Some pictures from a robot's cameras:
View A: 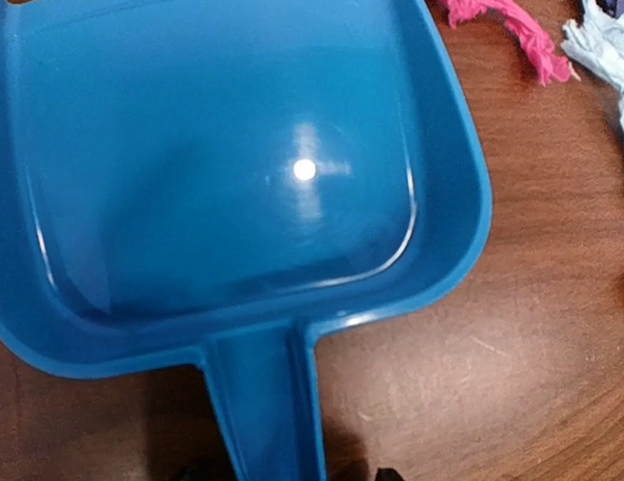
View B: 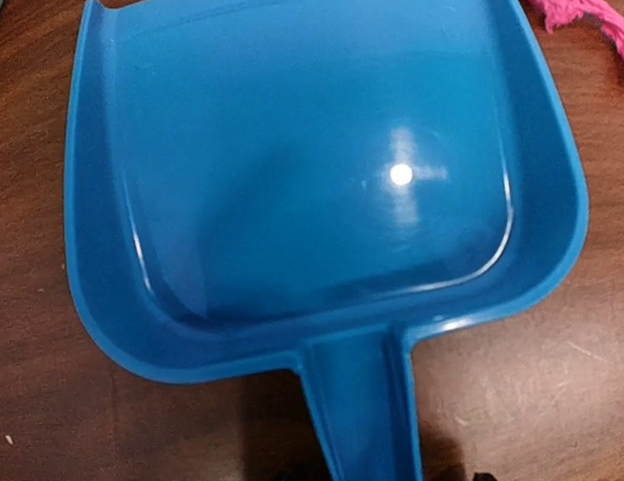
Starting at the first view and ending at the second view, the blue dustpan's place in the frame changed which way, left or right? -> Right.
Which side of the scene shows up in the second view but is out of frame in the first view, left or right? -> Left.
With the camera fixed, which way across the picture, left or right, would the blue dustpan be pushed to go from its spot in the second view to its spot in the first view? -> Left.
